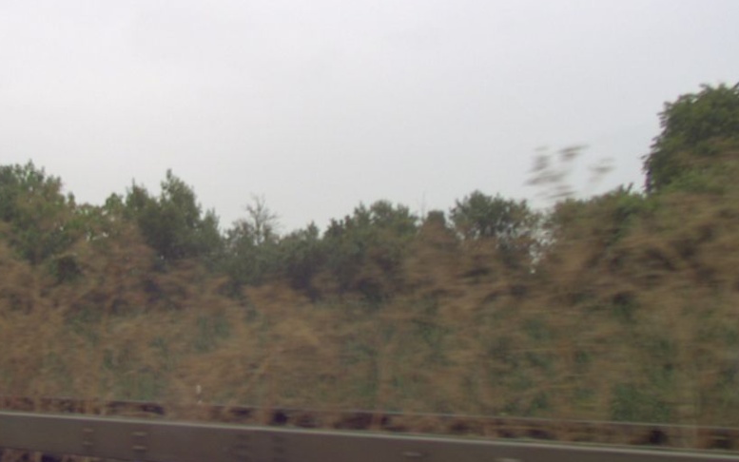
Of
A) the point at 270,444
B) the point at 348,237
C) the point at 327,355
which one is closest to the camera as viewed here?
the point at 270,444

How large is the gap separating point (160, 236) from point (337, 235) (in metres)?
8.08

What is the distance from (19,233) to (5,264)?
3301 mm

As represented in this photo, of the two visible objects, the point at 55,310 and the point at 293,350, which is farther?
the point at 55,310

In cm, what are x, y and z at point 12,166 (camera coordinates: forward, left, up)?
(4876, 1892, 350)

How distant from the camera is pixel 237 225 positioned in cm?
4047

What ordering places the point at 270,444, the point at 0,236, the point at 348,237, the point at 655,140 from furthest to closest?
1. the point at 0,236
2. the point at 348,237
3. the point at 655,140
4. the point at 270,444

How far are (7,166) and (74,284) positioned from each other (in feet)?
34.1

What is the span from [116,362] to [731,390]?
34.5m

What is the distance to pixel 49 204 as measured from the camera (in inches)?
1788

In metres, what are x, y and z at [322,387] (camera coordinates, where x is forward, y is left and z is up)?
(5.32, 0.26, -0.85)

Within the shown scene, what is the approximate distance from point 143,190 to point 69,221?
5.80 metres

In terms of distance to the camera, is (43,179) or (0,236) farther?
(43,179)

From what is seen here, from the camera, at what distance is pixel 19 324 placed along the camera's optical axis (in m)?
41.7

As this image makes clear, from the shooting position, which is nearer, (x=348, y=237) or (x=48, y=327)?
(x=348, y=237)

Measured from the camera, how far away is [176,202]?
44611 millimetres

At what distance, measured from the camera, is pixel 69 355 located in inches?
1495

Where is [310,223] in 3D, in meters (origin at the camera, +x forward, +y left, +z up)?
(37.21, 2.35, 0.28)

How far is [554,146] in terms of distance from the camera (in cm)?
465

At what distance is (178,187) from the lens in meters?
45.6

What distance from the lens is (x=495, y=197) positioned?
32.9 m

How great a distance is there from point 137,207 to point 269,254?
10.9 metres

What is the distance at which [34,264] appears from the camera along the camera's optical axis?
4626cm
